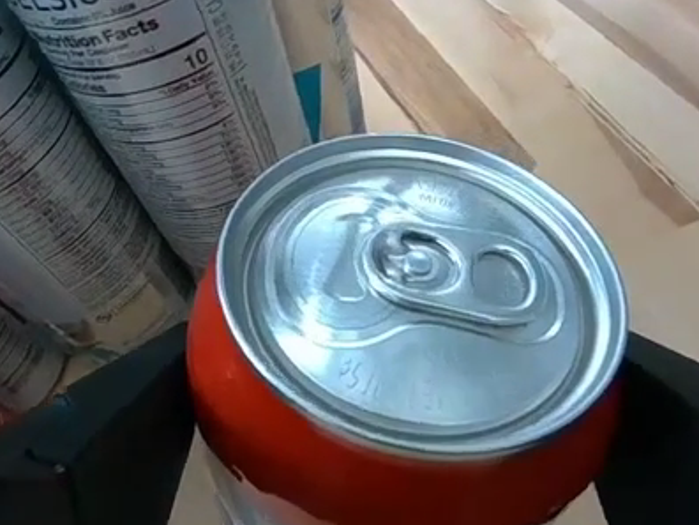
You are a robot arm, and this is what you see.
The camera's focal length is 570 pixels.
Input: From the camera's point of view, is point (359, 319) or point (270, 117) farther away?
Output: Of the pair point (270, 117) and point (359, 319), the one farther out is point (270, 117).
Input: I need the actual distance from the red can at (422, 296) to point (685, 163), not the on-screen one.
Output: The straight-line distance between the red can at (422, 296) and point (685, 163) is 26.8 centimetres.
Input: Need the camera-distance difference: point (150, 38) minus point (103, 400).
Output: Subtracting the depth of point (103, 400) from that of point (150, 38) gives 4.2 centimetres.
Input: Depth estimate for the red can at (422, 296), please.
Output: The depth at the red can at (422, 296) is 7.7 centimetres.
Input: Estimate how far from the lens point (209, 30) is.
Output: Point (209, 30) is at a depth of 11.9 centimetres.
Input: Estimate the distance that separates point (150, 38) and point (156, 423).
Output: The 3D distance between point (150, 38) and point (156, 423) comes to 7.8 centimetres.
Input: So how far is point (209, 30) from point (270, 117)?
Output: From point (209, 30) to point (270, 117) it is 3.2 centimetres.
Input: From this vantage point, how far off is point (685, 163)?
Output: Along the camera's viewing axis, point (685, 163) is 28.9 centimetres out.
